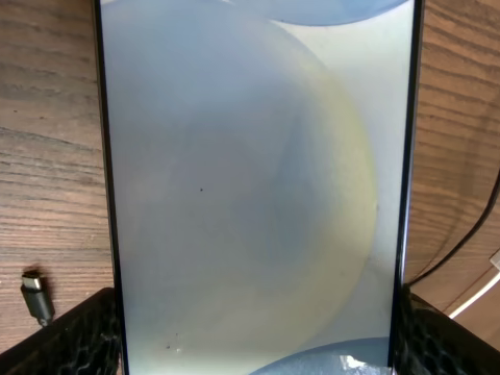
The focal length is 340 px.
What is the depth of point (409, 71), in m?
0.08
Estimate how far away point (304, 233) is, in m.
0.08
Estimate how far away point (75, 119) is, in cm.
12.8
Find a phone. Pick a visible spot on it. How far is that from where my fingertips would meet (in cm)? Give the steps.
Where the fingertips would meet: at (261, 307), depth ≈ 9.5 cm
Phone: at (257, 89), depth ≈ 7.5 cm
Forward = object depth − fingertip depth = 7.5 − 9.5 = -2.0 cm
Right of the fingertips ≈ -0.1 cm
Down from the fingertips ≈ -5.6 cm
Total distance = √(forward² + right² + down²) = √((-2.0)² + (-0.1)² + (-5.6)²) = 5.9 cm
